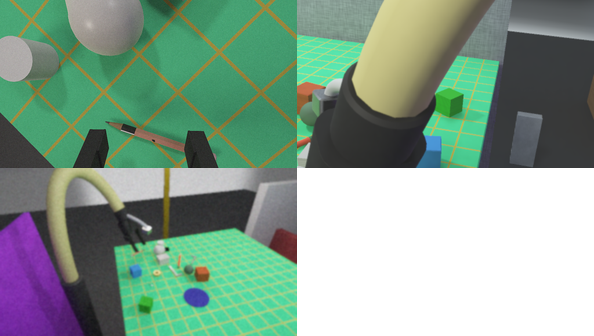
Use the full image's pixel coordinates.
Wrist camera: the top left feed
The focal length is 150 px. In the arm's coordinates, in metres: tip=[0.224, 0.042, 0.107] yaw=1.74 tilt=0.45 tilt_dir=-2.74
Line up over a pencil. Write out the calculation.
Pencil: pixel (150, 136)
Spot straight below the gripper: (150, 125)
Offset right in the image ≈ 0.001 m
Offset up in the image ≈ -0.007 m
Image right, in the arm's axes = (cos(yaw), sin(yaw)) = (cos(1.74), sin(1.74)) = (-0.168, 0.986)
Image up, in the arm's axes = (-sin(yaw), cos(yaw)) = (-0.986, -0.168)
Move = offset right × image right + offset up × image up = 0.001 × (-0.168, 0.986) + (-0.007) × (-0.986, -0.168) = (0.007, 0.002) m
New position = tip + move = (0.224, 0.042) + (0.007, 0.002) = (0.231, 0.044) m
Length of the move = √(0.007² + 0.002²) = 0.007 m
Lined up before moving (within 0.02 m)? 0.007 < 0.02, so yes
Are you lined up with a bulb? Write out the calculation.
Bulb: pixel (106, 24)
Spot straight below the gripper: (150, 125)
Offset right in the image ≈ -0.023 m
Offset up in the image ≈ 0.076 m
Image right, in the arm's axes = (cos(yaw), sin(yaw)) = (cos(1.74), sin(1.74)) = (-0.168, 0.986)
Image up, in the arm's axes = (-sin(yaw), cos(yaw)) = (-0.986, -0.168)
Move = offset right × image right + offset up × image up = -0.023 × (-0.168, 0.986) + 0.076 × (-0.986, -0.168) = (-0.071, -0.035) m
New position = tip + move = (0.224, 0.042) + (-0.071, -0.035) = (0.153, 0.007) m
Length of the move = √((-0.071)² + (-0.035)²) = 0.079 m
Lined up (within 0.02 m)? 0.079 ≥ 0.02, so no
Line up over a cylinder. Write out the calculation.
Cylinder: pixel (26, 60)
Spot straight below the gripper: (150, 125)
Offset right in the image ≈ -0.092 m
Offset up in the image ≈ 0.056 m
Image right, in the arm's axes = (cos(yaw), sin(yaw)) = (cos(1.74), sin(1.74)) = (-0.168, 0.986)
Image up, in the arm's axes = (-sin(yaw), cos(yaw)) = (-0.986, -0.168)
Move = offset right × image right + offset up × image up = -0.092 × (-0.168, 0.986) + 0.056 × (-0.986, -0.168) = (-0.040, -0.100) m
New position = tip + move = (0.224, 0.042) + (-0.040, -0.100) = (0.184, -0.058) m
Length of the move = √((-0.040)² + (-0.100)²) = 0.108 m
Lined up before moving (within 0.02 m)? 0.108 ≥ 0.02, so no
